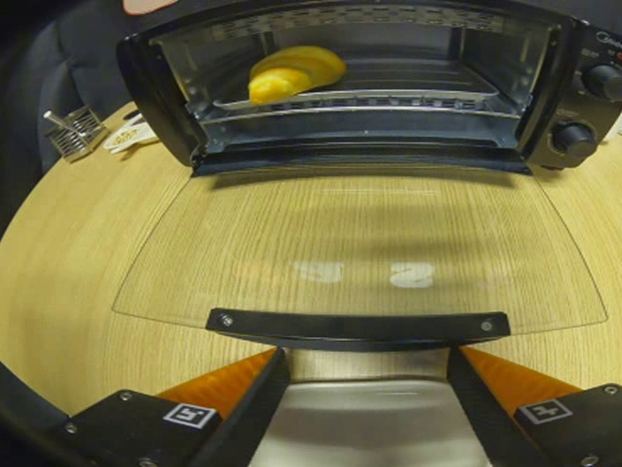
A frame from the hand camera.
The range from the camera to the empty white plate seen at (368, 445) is 0.12 metres.
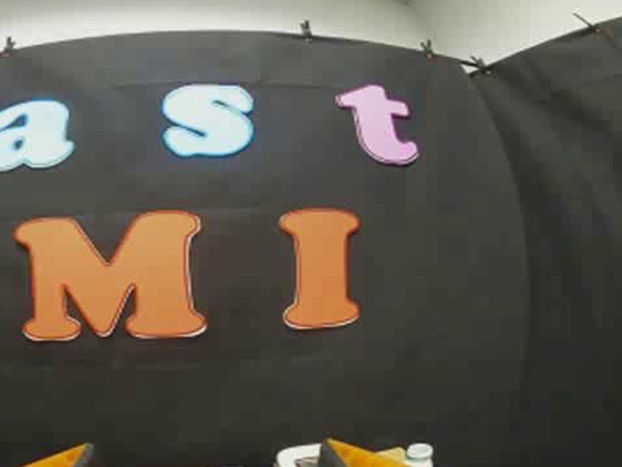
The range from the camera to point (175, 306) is 0.75 metres.
